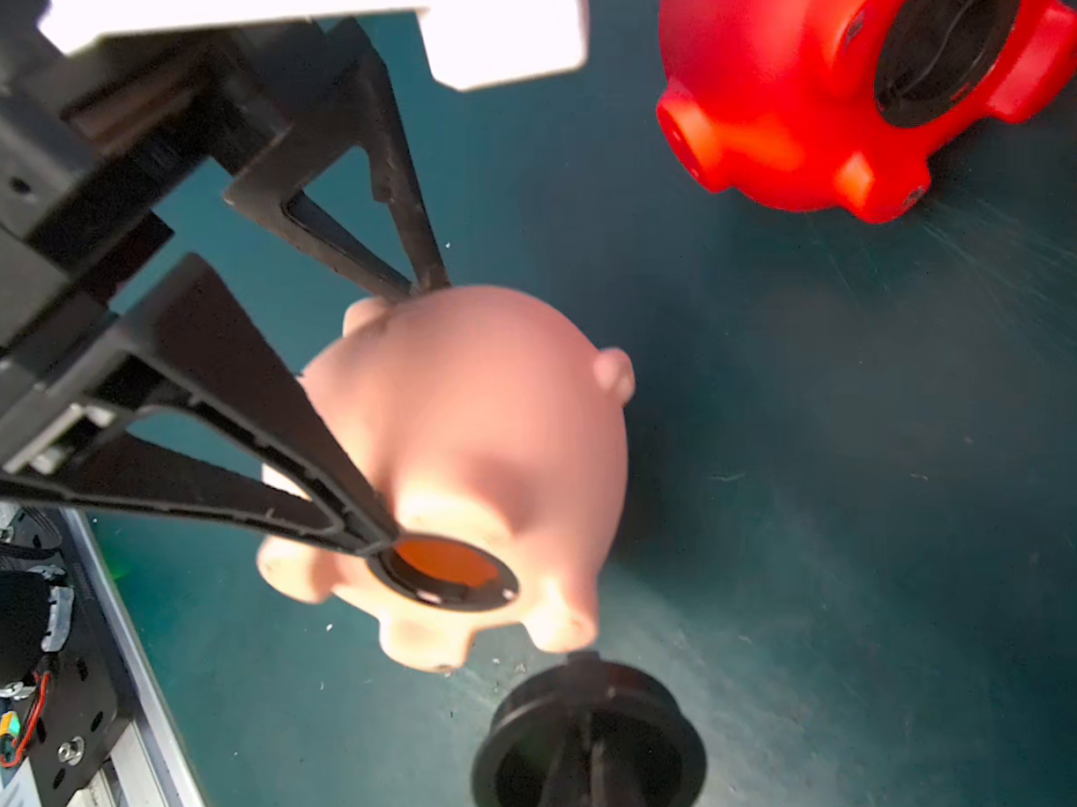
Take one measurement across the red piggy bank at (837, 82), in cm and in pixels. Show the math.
True size: about 12.4 cm
Edges: (668, 82), (1066, 82)
Size in the image = 1066 - 668 = 398 px
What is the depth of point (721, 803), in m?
0.19
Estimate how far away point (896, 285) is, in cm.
21.4
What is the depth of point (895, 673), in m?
0.18
